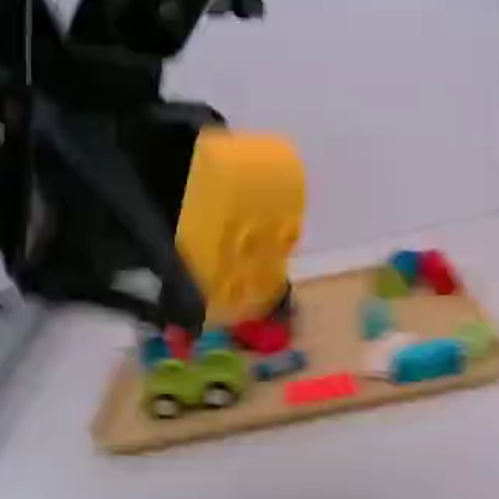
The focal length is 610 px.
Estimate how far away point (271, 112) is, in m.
0.780
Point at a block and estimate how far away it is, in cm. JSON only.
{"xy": [241, 213], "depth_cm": 17.2}
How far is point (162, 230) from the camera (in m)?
0.189
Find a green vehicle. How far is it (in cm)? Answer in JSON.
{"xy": [210, 380], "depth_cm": 54.5}
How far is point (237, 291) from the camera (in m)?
0.184
